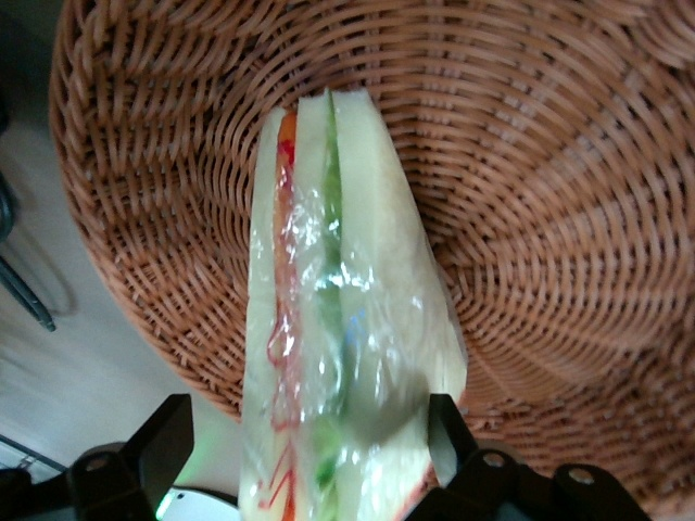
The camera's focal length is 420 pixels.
point (80,149) camera distance - 6.1 inches
distance camera to point (512,176) - 6.1 inches
depth at the sandwich @ (348,326) - 5.3 inches
more remote of point (242,212) and the basket @ (543,194) - Point (242,212)
spatial distance point (619,504) to the basket @ (543,194) - 4.0 inches
depth reading for point (619,504) - 3.5 inches
camera-to-point (367,47) distance - 5.6 inches
point (622,238) range from camera - 6.1 inches
